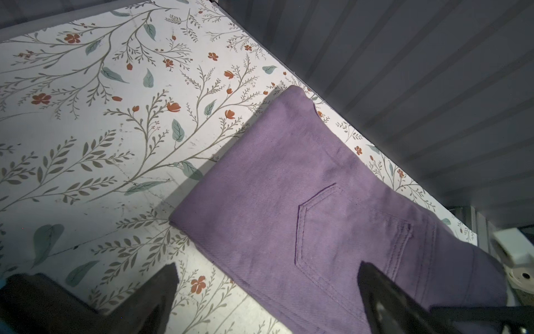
Operator: Looking at the image, does the cloth @ (290, 212) sit to the right of the end effector?
A. Yes
B. No
Robot: A
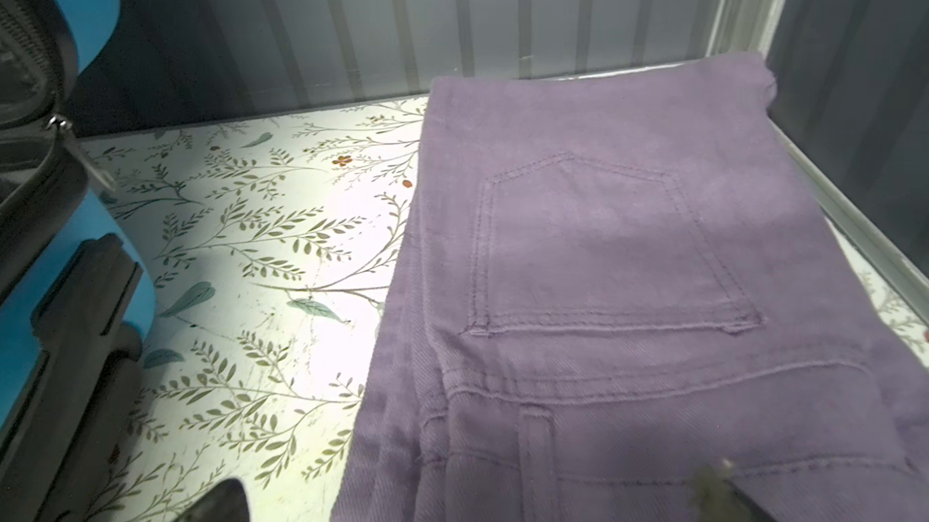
Operator: Looking at the image, does the luggage @ (0, 284) sit to the right of the end effector?
A. No
B. Yes
Robot: A
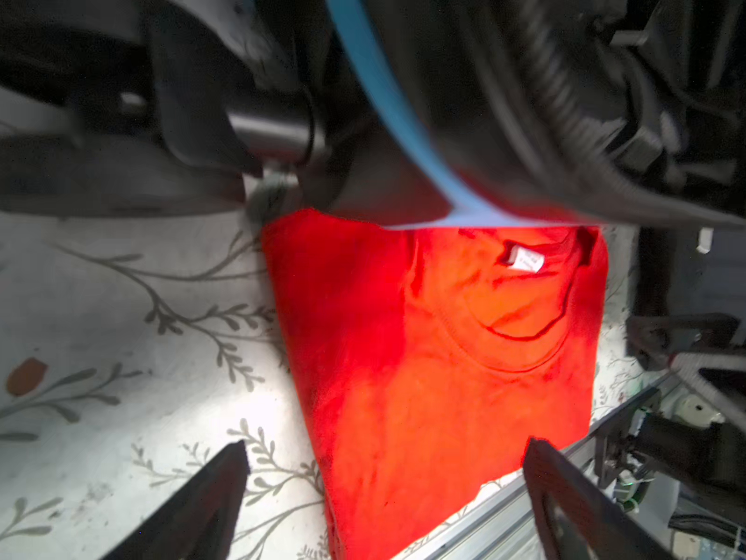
Operator: Looking at the image, does the cloth @ (442, 348) sit to the right of the end effector?
A. No
B. Yes
Robot: B
